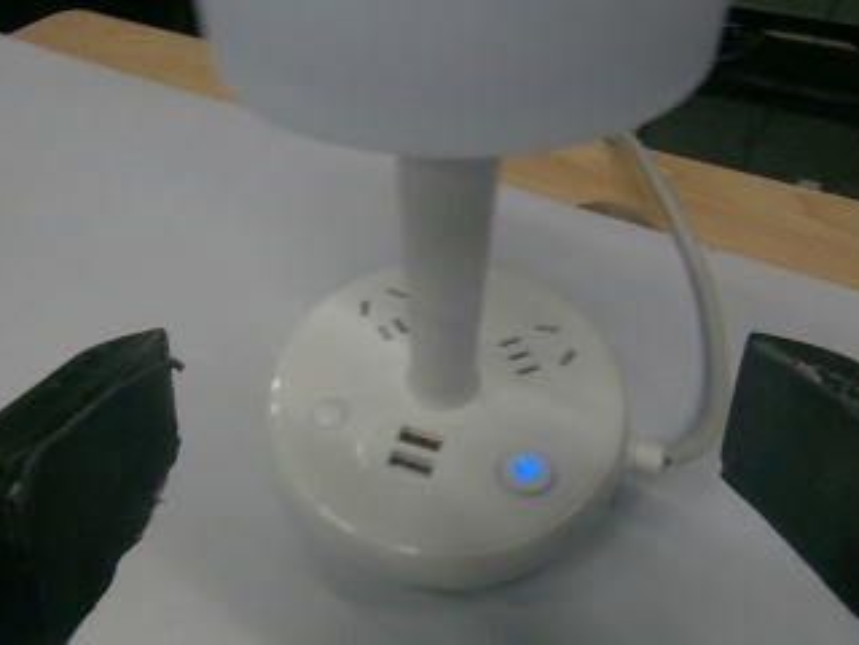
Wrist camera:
A grasp on the glowing blue power button at column 524, row 466 requires a jaw opening of about 15 millimeters.
Measured point to point, the glowing blue power button at column 524, row 466 and the lamp stem at column 446, row 186 are 89 millimeters apart.
Between the glowing blue power button at column 524, row 466 and the lamp stem at column 446, row 186, the one that lies farther from the camera is the glowing blue power button.
